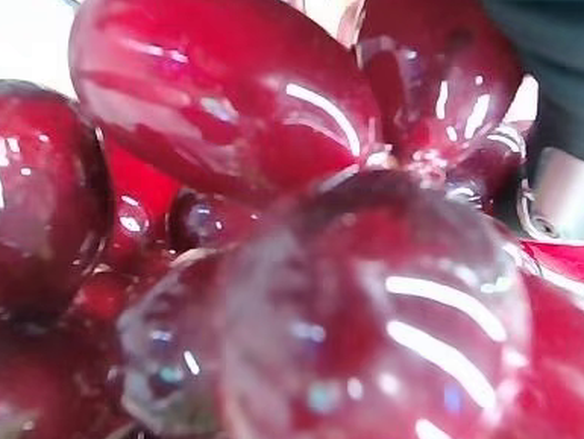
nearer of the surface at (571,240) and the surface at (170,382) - The surface at (170,382)
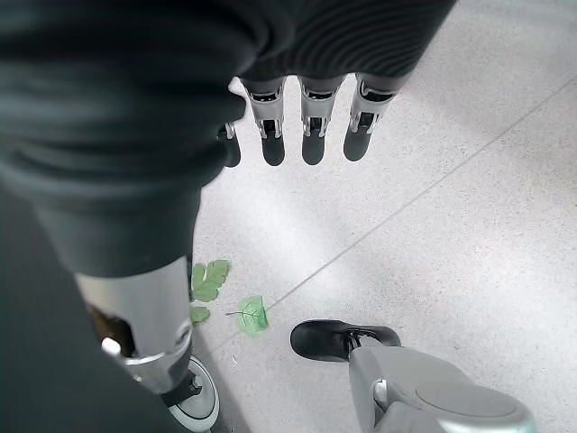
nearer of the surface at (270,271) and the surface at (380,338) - The surface at (380,338)
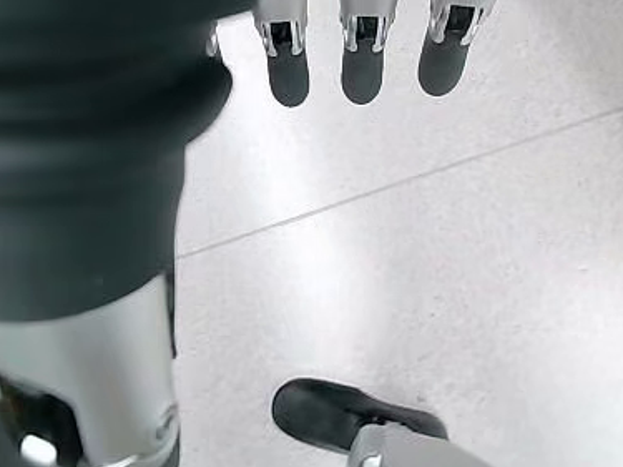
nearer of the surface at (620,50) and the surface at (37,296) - The surface at (37,296)
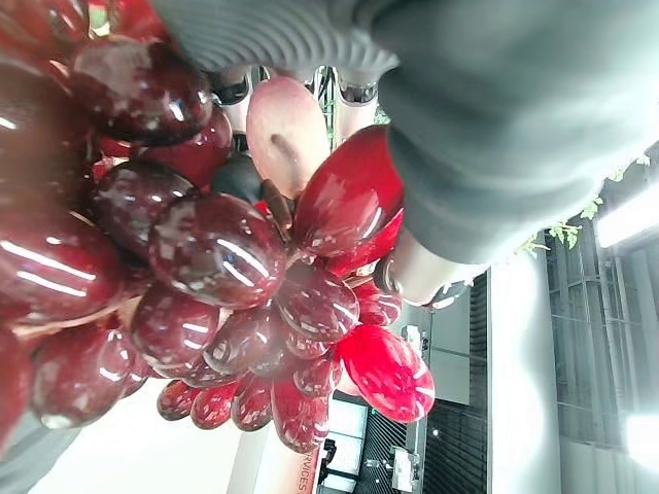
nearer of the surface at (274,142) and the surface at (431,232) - The surface at (431,232)
